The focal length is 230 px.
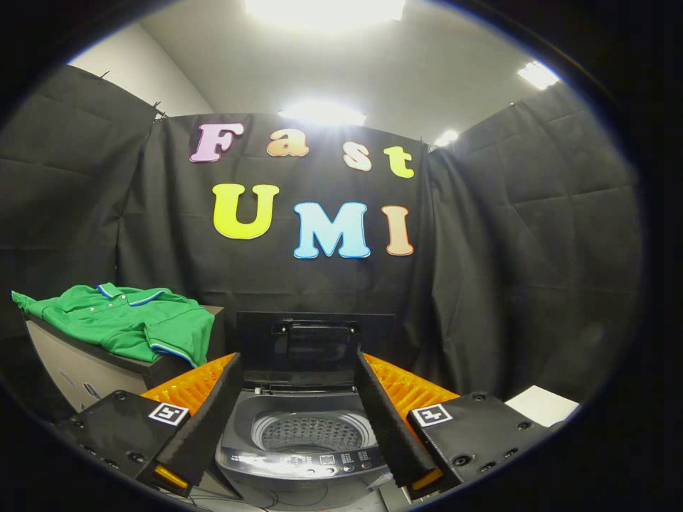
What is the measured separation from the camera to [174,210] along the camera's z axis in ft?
2.959

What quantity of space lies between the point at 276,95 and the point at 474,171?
7.645 feet

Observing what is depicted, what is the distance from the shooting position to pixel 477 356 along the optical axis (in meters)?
0.796

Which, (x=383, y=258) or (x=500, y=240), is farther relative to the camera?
(x=383, y=258)

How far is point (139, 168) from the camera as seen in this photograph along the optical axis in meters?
0.787

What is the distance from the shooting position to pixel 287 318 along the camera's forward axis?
467 mm

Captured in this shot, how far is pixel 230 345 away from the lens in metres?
0.454

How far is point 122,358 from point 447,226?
1.307 metres

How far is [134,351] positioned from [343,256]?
3.204 feet

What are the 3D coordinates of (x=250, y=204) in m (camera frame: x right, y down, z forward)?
(-0.441, -0.297, 1.058)

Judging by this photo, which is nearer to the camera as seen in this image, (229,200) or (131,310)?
(131,310)

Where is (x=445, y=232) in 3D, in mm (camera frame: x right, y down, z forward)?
(543, -139, 1121)

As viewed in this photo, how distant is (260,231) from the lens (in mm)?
1053

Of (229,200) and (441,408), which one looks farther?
(229,200)

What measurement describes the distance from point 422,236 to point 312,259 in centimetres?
60.7

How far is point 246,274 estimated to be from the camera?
39.47 inches

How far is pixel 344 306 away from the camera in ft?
3.538
